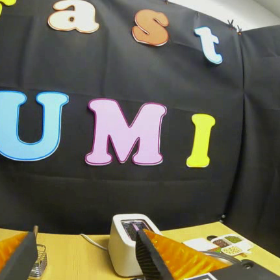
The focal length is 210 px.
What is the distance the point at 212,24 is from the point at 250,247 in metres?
1.423

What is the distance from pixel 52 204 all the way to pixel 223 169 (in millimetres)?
955

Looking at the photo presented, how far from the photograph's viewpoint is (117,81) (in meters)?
0.904

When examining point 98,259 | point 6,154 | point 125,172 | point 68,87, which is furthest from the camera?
point 125,172

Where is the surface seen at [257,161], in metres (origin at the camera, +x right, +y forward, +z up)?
(0.724, 1.119, -0.141)

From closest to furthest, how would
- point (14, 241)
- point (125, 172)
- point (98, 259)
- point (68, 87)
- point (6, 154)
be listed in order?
point (14, 241) → point (98, 259) → point (6, 154) → point (68, 87) → point (125, 172)

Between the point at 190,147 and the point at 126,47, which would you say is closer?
the point at 126,47

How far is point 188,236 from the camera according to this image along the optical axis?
0.774 metres

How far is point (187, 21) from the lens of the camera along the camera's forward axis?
107.4 cm

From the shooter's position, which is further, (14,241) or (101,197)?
(101,197)

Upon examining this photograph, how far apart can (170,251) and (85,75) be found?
0.866 metres

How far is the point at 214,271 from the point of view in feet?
0.243

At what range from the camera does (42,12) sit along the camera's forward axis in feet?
2.388

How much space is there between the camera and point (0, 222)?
0.696m

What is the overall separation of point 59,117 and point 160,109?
463 millimetres

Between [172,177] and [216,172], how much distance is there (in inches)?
12.12

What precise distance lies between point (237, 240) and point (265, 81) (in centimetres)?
106.2

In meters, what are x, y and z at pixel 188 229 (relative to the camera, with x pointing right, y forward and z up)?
(0.237, 0.843, -0.442)

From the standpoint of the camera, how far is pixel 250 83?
122.8 cm

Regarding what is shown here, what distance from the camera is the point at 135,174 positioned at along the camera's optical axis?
3.133 feet

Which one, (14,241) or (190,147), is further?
(190,147)

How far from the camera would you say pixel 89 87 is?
0.852 metres

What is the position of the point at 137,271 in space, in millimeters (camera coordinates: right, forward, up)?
(20, 502, -433)
